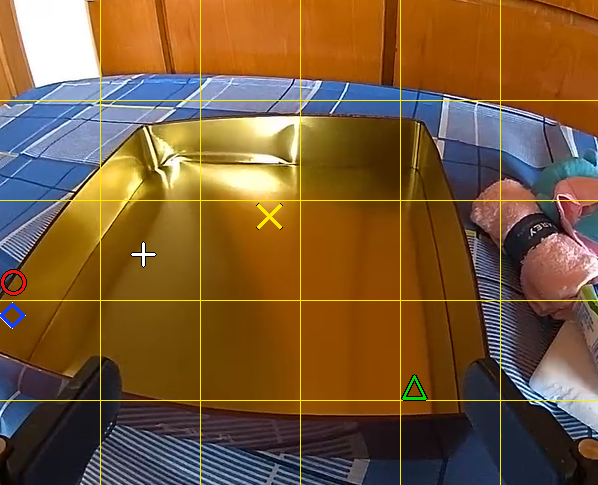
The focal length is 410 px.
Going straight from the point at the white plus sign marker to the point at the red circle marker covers 10.8 cm.
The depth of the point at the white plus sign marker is 30.2 cm.
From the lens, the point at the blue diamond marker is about 21.1 cm away.
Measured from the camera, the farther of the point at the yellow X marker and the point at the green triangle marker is the point at the yellow X marker.
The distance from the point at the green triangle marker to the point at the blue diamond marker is 24.8 cm.
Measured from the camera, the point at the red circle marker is 21.4 cm away.
